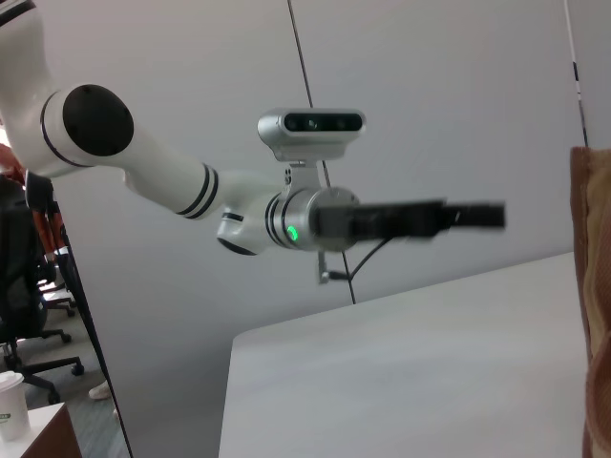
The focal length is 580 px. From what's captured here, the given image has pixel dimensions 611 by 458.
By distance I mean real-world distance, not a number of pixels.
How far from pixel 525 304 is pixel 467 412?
0.861 ft

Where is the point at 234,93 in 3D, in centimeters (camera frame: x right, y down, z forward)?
(-11.1, -19.6, 83.2)

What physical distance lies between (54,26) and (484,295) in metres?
0.689

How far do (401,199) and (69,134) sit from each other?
0.542m

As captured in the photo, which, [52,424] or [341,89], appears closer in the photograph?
[341,89]

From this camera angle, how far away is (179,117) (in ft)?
2.723

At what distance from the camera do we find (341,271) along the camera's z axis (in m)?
0.879

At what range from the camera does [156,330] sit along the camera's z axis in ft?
2.842

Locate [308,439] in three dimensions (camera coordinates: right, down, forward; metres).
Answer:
(-0.003, 0.182, 0.507)

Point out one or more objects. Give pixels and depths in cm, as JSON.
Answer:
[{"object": "bag", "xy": [594, 287], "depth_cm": 32.7}, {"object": "tabletop", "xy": [411, 372], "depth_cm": 59.5}]

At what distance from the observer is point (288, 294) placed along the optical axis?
2.883ft

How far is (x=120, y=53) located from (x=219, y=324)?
413mm

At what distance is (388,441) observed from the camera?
1.564ft

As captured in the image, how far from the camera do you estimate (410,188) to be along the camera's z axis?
87.7 cm

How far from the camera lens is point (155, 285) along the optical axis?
85.8 cm

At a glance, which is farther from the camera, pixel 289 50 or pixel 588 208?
pixel 289 50

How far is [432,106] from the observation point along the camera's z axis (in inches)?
34.04

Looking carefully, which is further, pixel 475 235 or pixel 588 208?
pixel 475 235
